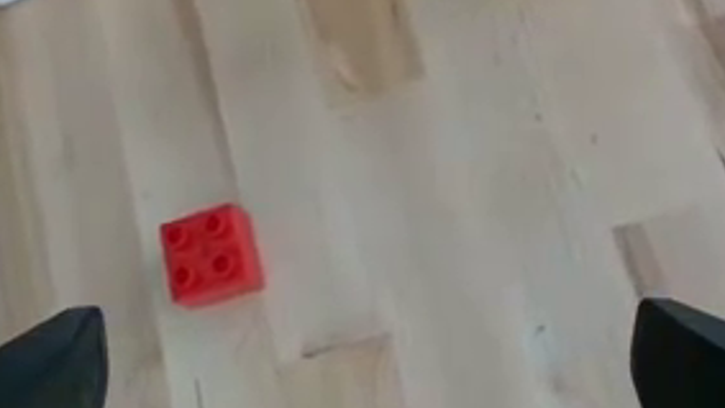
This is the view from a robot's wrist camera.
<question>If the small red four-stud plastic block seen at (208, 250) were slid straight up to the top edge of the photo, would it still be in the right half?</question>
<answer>no</answer>
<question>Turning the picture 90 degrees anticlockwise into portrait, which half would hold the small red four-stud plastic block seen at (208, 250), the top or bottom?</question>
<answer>bottom</answer>
